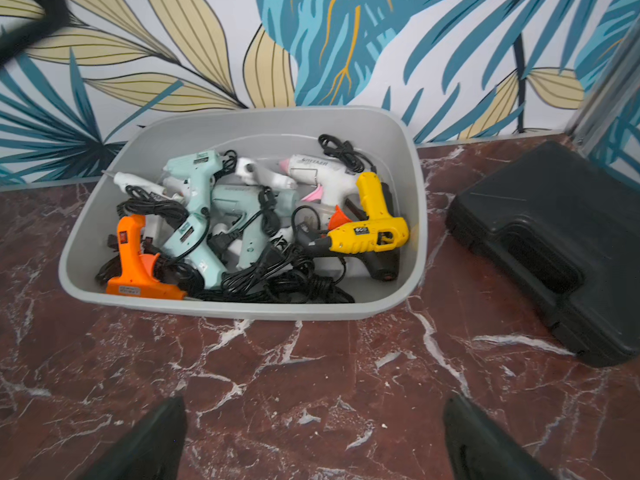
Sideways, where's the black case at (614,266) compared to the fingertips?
right by 32 cm

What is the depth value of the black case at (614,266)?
around 32 cm

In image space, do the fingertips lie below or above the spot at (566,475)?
above

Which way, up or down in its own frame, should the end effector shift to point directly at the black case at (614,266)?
down

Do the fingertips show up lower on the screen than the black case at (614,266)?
yes

